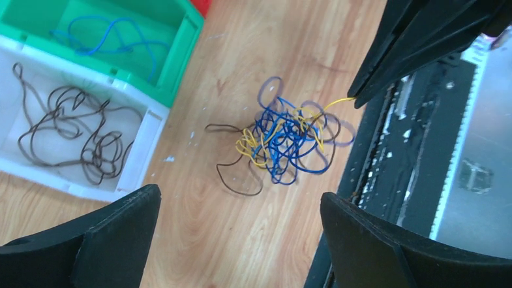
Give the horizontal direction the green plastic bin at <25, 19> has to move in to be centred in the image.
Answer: Right
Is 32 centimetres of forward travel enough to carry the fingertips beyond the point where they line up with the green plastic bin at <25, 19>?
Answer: Yep
